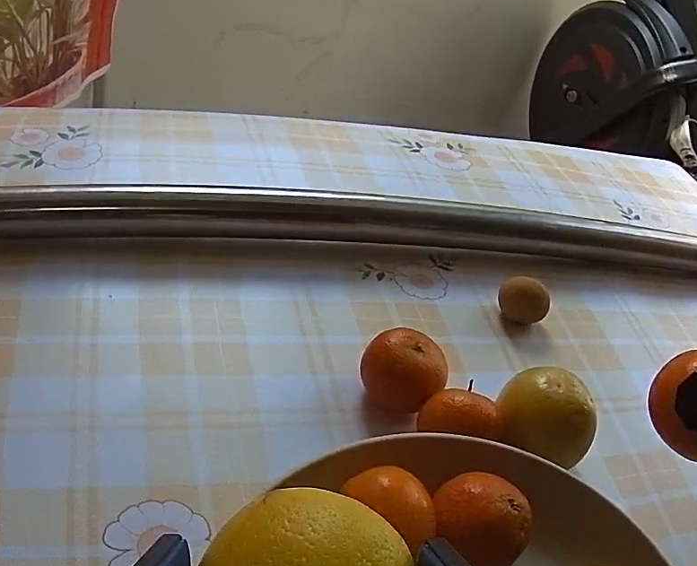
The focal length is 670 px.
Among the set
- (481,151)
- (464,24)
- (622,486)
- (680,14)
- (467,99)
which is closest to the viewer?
(622,486)

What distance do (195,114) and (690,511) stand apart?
411 millimetres

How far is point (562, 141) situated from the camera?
1.39 meters

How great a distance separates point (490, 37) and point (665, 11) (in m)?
0.49

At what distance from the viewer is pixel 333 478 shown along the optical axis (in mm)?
227

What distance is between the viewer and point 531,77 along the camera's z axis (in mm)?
1630

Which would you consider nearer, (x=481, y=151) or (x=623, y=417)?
(x=623, y=417)

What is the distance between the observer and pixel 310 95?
1.53m

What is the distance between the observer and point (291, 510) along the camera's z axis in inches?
5.21

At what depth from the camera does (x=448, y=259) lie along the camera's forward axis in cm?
39.6

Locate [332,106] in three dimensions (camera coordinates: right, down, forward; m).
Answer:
(-0.034, -0.422, 1.561)

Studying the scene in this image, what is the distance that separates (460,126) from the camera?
1.68 meters

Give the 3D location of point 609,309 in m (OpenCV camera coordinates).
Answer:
(0.164, 0.013, 0.400)

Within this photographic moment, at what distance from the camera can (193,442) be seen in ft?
0.83

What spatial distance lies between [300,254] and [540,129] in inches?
49.21

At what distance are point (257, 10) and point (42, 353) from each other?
4.119ft

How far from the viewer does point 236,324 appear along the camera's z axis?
31.2 cm

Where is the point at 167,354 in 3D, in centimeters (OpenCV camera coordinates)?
(-7.9, 3.1, 28.6)

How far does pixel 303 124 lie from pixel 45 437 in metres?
0.33

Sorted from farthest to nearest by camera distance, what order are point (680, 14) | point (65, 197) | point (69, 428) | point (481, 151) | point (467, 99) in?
point (467, 99)
point (680, 14)
point (481, 151)
point (65, 197)
point (69, 428)

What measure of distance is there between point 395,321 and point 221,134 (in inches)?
8.03

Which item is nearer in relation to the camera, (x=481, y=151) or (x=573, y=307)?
(x=573, y=307)

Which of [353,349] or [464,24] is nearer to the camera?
[353,349]
